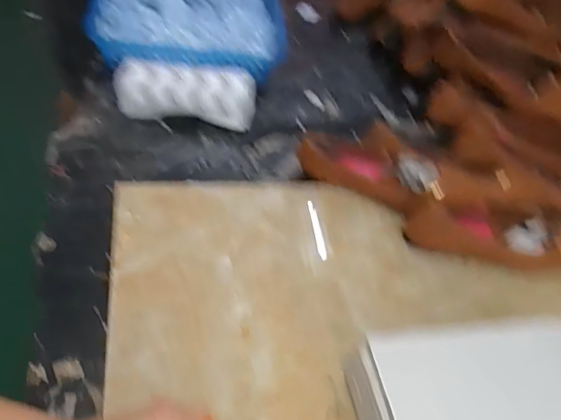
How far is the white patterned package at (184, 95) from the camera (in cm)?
70.2
